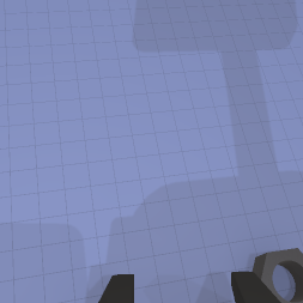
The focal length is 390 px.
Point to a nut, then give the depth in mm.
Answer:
(299,274), 135 mm

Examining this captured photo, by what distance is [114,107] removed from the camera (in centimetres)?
15.6

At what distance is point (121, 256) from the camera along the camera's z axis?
5.27 inches

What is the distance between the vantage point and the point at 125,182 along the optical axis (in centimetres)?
14.4

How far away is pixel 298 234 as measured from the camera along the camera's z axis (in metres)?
0.147

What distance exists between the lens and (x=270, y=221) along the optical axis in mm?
147

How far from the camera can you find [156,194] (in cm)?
14.4
